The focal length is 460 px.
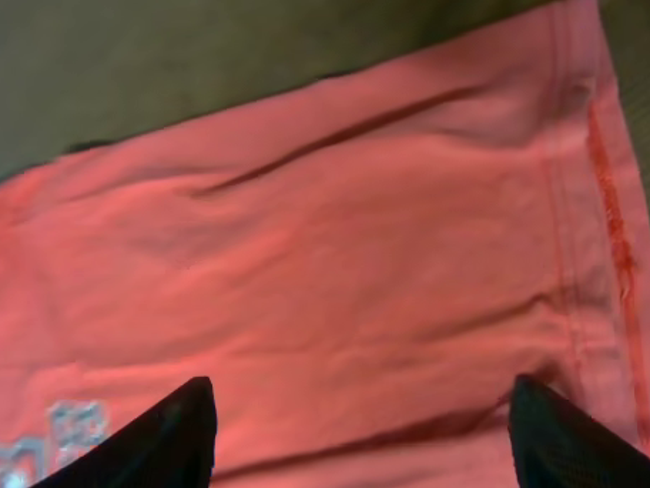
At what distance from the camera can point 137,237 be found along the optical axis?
298mm

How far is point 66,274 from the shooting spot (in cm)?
32.1

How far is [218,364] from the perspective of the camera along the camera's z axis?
0.944 feet

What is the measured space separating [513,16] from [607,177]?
87 millimetres

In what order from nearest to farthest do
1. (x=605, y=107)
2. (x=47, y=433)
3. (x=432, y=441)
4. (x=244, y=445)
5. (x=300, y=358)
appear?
(x=605, y=107) → (x=432, y=441) → (x=300, y=358) → (x=244, y=445) → (x=47, y=433)

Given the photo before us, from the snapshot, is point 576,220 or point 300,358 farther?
point 300,358

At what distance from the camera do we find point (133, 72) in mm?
290

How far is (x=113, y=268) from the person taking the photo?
1.007ft

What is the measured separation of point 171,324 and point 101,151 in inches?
4.64

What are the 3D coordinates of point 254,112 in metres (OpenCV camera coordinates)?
(-0.039, -0.074, 0.263)

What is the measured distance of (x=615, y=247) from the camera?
0.204 metres

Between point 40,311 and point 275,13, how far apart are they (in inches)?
10.02

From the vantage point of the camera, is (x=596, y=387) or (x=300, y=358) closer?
(x=596, y=387)

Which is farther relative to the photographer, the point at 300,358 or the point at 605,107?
the point at 300,358

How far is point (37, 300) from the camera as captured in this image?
1.091 feet

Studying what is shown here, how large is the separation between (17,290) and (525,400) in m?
0.356

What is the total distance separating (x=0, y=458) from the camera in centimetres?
36.8

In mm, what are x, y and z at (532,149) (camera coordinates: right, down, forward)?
(98, -45, 212)

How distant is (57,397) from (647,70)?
0.405m

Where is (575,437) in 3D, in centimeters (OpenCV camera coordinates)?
(3.7, 2.9, 6.5)

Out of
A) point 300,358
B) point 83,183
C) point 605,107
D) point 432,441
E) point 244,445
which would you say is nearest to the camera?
point 605,107

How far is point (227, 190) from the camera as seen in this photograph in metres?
0.273
